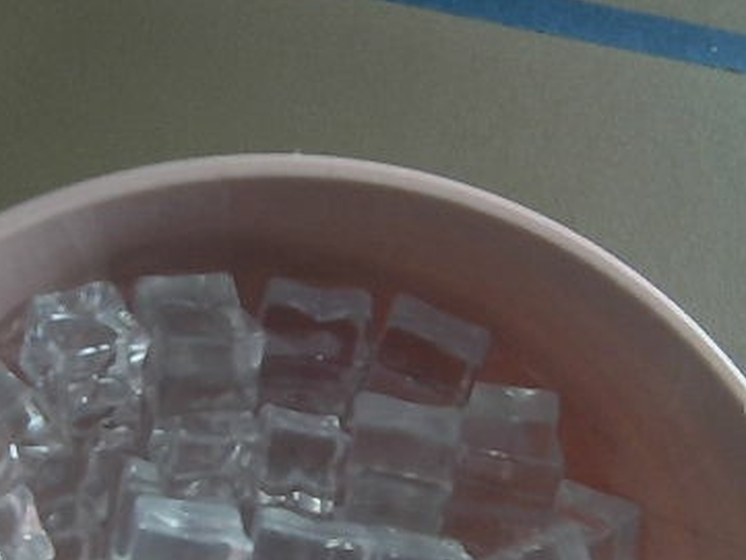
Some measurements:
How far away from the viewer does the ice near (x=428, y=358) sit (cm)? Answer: 20.5 cm.
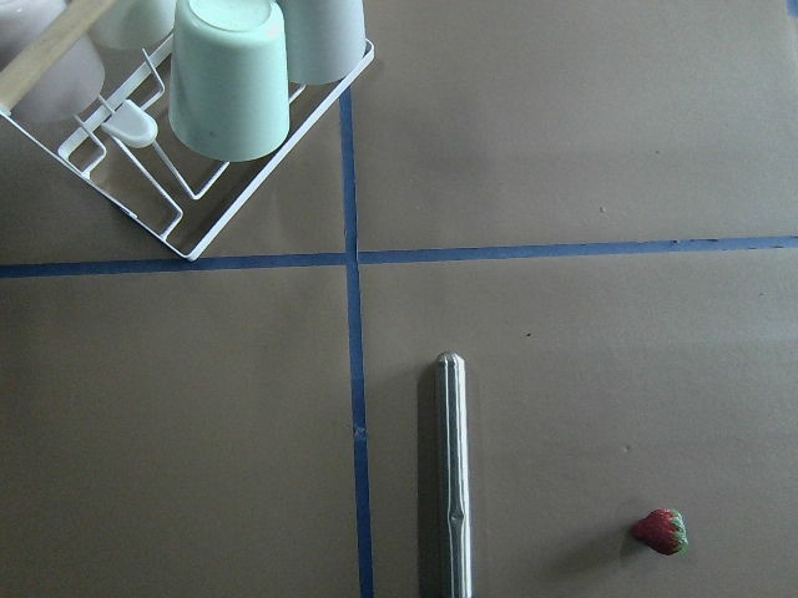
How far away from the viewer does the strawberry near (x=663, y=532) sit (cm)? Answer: 41.5 cm.
